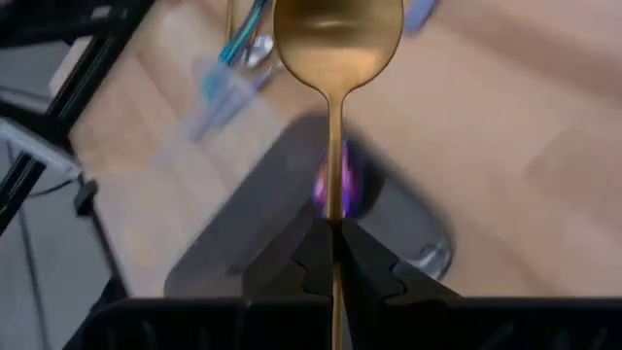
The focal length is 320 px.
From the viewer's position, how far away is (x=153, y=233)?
1.282 ft

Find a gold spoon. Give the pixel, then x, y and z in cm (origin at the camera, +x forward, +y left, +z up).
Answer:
(339, 30), at (9.3, -0.9, 4.4)

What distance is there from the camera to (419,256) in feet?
0.767

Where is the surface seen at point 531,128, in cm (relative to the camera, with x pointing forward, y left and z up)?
(21.9, -15.6, 3.4)

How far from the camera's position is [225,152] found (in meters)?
0.360

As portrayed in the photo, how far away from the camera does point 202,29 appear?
437 mm

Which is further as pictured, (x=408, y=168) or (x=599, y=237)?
(x=408, y=168)

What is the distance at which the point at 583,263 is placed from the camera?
0.189 m

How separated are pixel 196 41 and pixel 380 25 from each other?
1.359ft

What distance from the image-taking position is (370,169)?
269mm

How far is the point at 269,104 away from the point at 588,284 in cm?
29.8

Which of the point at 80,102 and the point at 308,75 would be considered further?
the point at 80,102

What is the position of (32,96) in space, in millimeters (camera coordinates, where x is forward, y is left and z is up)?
(542, 479, 140)

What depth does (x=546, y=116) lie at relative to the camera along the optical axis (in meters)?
0.216

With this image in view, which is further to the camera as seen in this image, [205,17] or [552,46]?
[205,17]

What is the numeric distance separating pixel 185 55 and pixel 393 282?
467 mm

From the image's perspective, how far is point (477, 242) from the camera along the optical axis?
0.218 metres

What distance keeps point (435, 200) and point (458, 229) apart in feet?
0.086
